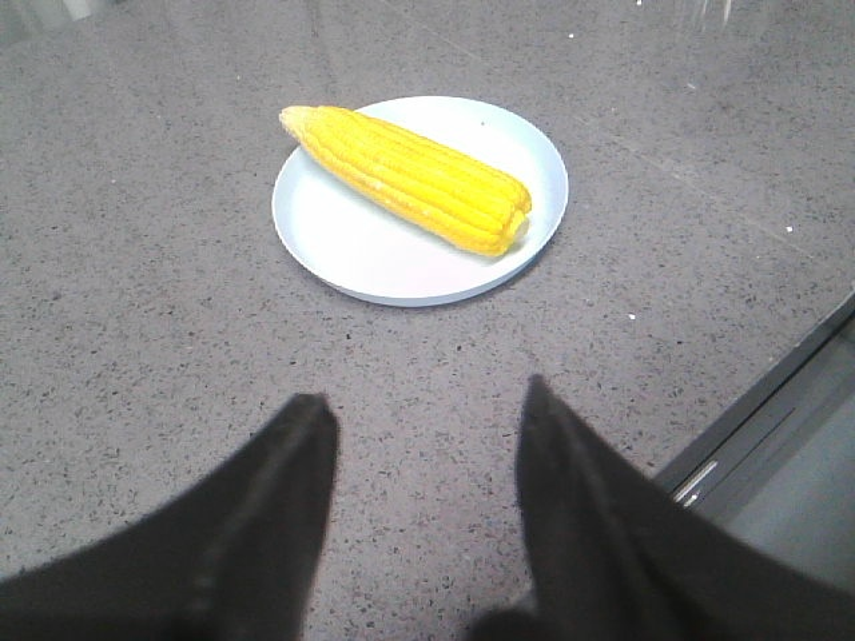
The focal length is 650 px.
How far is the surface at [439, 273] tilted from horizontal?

1 deg

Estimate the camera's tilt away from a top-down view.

37 deg

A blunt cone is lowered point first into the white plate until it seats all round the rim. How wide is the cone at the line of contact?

0.18m

